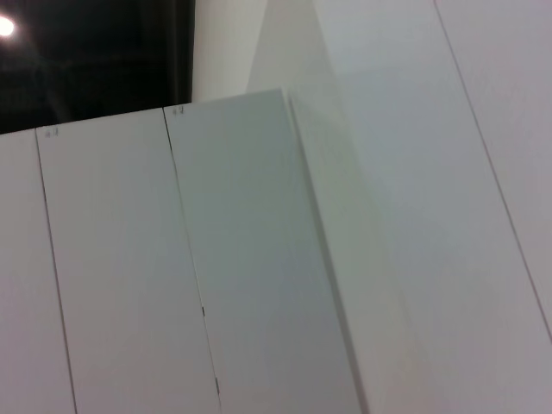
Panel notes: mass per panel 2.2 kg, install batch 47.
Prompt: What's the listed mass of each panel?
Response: Each panel is listed at 2.2 kg.

Prompt: I'm trying to tell which is farther from the camera, the point at (187, 276) or the point at (93, 113).
Response: the point at (93, 113)

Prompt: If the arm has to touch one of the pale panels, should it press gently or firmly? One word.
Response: Gently

Prompt: Between the dark ceiling seen at (95, 51) and the point at (75, 244), which is nearer the lens?
Response: the point at (75, 244)

Prompt: The point at (154, 97) is how far from the camera?
Response: 4.50 meters

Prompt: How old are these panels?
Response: Can't tell from the photo.

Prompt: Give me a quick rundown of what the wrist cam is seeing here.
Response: The view is tilted and mostly filled by plain, pale wall-like panels with thin seams between them. At the upper left there's a dark area above the panels with a bright light in the corner. Nothing that looks like a loose object to pick up is in view.

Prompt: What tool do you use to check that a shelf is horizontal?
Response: A spirit level.

